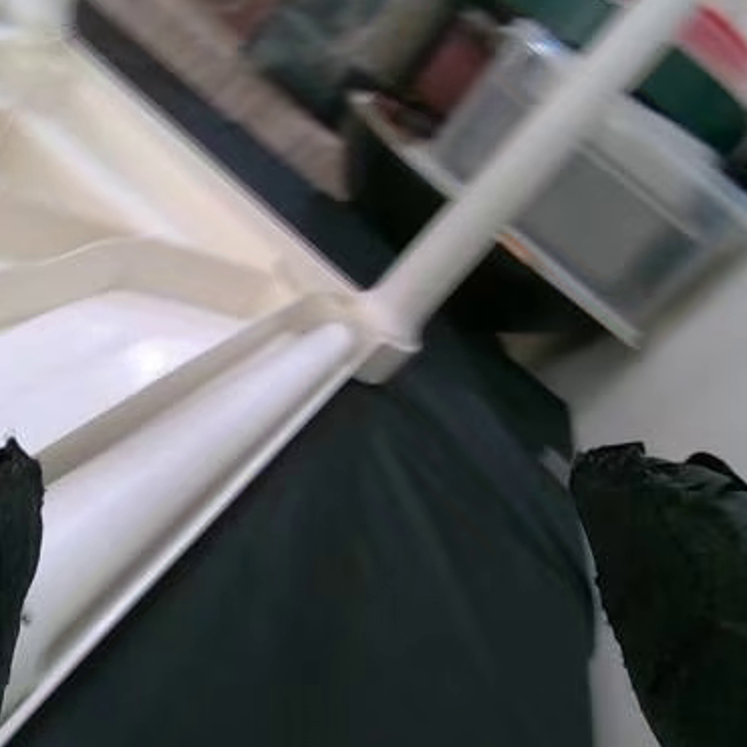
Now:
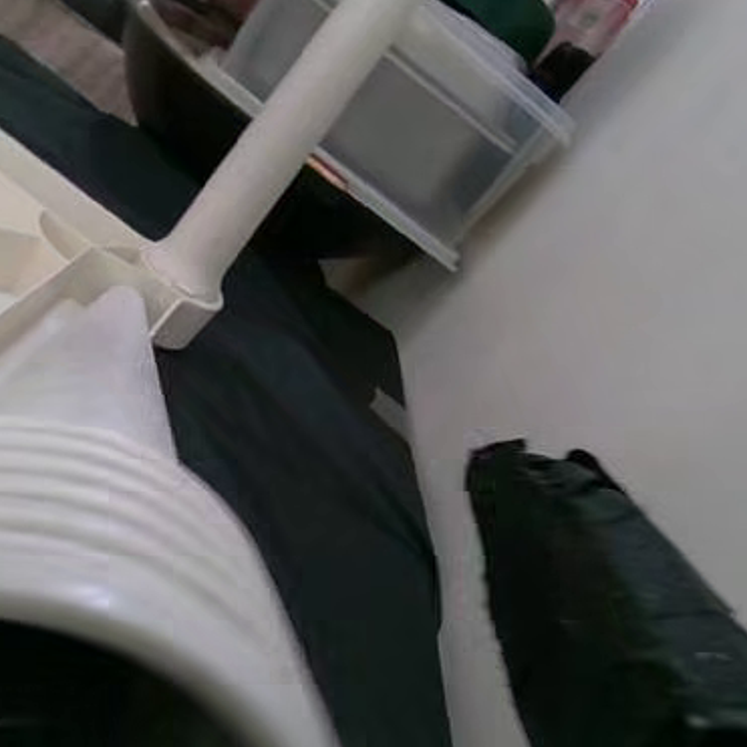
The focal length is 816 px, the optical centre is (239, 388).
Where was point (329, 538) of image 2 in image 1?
[494, 556]
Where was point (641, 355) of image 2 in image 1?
out of view
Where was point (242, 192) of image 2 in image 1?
[443, 254]
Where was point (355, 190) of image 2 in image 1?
[542, 268]
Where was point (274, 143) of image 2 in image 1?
[474, 217]
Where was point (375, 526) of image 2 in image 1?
[537, 558]
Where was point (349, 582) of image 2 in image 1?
[509, 594]
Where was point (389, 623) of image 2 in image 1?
[543, 634]
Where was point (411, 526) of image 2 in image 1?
[572, 566]
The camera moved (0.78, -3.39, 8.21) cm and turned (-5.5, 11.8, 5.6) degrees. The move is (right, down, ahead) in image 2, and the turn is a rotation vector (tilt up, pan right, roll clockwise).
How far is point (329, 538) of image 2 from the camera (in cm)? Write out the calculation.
Match in image 1: (494, 556)
Lens distortion: small
Corrected for the turn = (494, 556) rotated by (5.5, -11.8, -5.6) degrees = (327, 454)
Parallax in y = 454 − 538 = -84 px
Pixels from centre = 454 − 388 = 66 px
Depth = (focal length × move down − pixels from centre × move ahead) ÷ parallax = (816 × (-3.39) − 66 × 8.21) ÷ (-84) = (-2766.24 − 541.86) ÷ (-84) = -3308.1 ÷ (-84) = 39.4 cm
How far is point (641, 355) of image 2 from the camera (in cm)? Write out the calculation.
Match in image 1: out of view, so can't triangulate
Depth by eye ≈ 42.0 cm
